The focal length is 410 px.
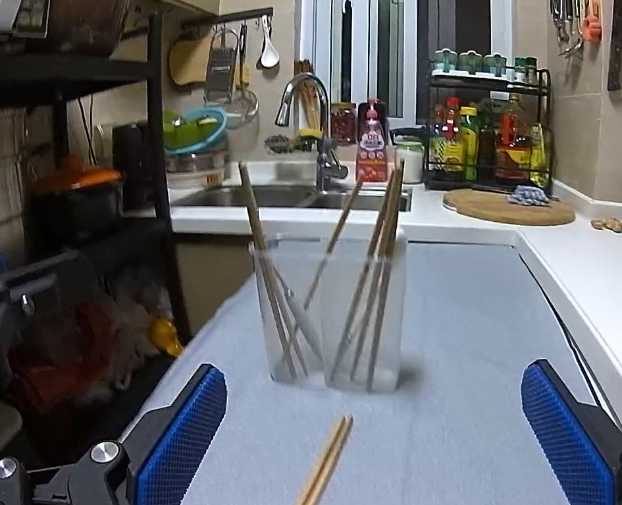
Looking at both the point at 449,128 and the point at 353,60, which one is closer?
the point at 449,128

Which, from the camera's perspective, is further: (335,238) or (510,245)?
(510,245)

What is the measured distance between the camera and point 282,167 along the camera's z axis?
1442 millimetres

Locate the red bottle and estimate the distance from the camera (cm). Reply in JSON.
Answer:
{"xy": [373, 150], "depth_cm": 128.3}

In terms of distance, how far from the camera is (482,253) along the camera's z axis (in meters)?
0.752

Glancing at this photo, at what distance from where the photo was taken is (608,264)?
559 mm

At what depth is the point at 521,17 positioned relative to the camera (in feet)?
3.510

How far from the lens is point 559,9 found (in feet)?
2.878

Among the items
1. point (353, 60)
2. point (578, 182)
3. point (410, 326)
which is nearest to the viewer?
point (410, 326)

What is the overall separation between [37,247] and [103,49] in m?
0.418

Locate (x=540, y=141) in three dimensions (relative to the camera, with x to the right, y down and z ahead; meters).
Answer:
(0.680, -0.344, 1.043)

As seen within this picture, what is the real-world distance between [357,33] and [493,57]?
20.94 inches

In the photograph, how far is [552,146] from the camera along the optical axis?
1040mm

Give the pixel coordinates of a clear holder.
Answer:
[332, 315]

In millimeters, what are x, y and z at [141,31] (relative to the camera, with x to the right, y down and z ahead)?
(-419, -514, 795)

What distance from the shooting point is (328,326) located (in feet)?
1.285

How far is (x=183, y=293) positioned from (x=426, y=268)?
0.640 metres

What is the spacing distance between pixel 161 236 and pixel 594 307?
34.87 inches

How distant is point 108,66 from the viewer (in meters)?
0.657
